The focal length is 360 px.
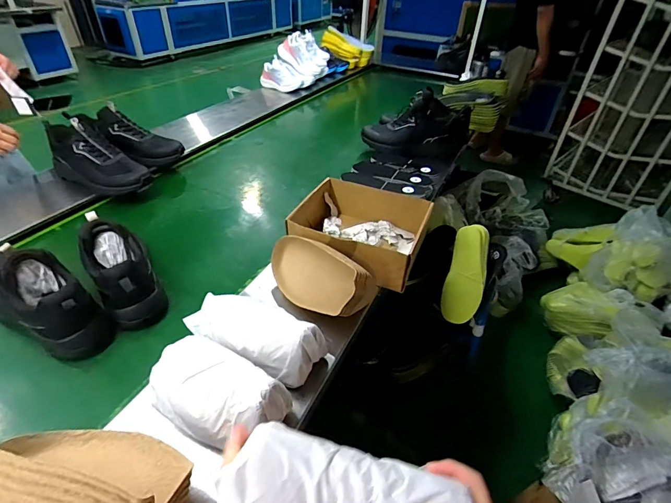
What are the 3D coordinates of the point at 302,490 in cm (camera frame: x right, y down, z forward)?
(-2.6, 19.2, 29.0)

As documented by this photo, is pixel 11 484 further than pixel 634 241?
No

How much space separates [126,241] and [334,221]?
0.440 meters

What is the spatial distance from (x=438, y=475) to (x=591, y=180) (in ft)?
7.739

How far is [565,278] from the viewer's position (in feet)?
5.507

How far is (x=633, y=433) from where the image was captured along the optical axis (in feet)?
2.520

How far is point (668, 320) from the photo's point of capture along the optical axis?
1.313m

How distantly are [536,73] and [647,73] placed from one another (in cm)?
53.0

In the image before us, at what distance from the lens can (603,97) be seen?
193.5cm

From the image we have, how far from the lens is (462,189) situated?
5.966 feet

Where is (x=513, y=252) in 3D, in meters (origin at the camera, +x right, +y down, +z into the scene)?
(0.836, 0.004, 1.695)

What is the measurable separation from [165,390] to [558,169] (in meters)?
2.425

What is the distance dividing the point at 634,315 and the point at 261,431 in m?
1.404

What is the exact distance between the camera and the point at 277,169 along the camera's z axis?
1.159m

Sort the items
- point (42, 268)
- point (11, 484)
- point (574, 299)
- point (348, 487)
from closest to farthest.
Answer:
1. point (348, 487)
2. point (11, 484)
3. point (42, 268)
4. point (574, 299)

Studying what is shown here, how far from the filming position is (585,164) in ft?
7.029

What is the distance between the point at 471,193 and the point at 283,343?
1526mm

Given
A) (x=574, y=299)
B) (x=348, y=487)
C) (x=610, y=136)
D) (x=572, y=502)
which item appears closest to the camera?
(x=348, y=487)

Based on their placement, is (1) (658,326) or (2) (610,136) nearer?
(1) (658,326)

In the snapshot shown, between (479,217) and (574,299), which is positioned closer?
(574,299)

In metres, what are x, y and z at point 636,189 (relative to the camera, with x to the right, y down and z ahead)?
(1.695, -0.348, 2.029)

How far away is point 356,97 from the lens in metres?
2.129

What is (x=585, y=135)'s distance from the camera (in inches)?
84.77
